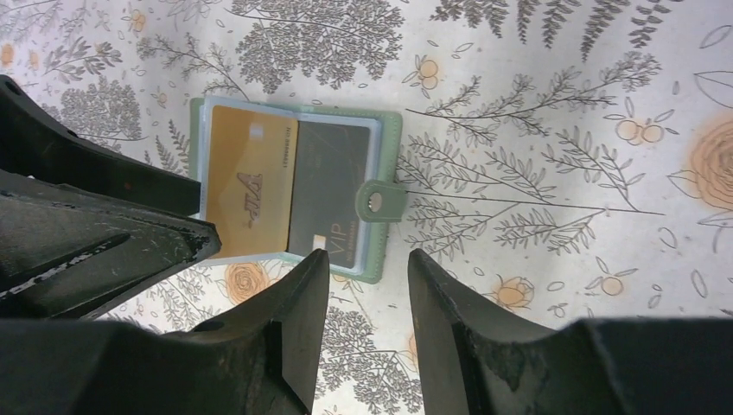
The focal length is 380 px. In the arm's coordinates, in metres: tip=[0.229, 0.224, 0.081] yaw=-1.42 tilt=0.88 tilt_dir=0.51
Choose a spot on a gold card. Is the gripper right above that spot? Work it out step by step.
Gold card: pixel (252, 142)
Going straight down, the gripper lands at: (421, 234)
Gap right in the picture ≈ -0.095 m
Gap up in the picture ≈ 0.056 m
Picture right, in the arm's axes = (cos(yaw), sin(yaw)) = (cos(-1.42), sin(-1.42)) = (0.150, -0.989)
Picture up, in the arm's axes = (-sin(yaw), cos(yaw)) = (0.989, 0.150)
Move = gap right × picture right + gap up × picture up = -0.095 × (0.150, -0.989) + 0.056 × (0.989, 0.150) = (0.041, 0.102) m
Goal = tip + move = (0.229, 0.224) + (0.041, 0.102) = (0.270, 0.326) m
Length of the move = √(0.041² + 0.102²) = 0.110 m
Lined up (within 0.02 m)? 0.110 ≥ 0.02, so no
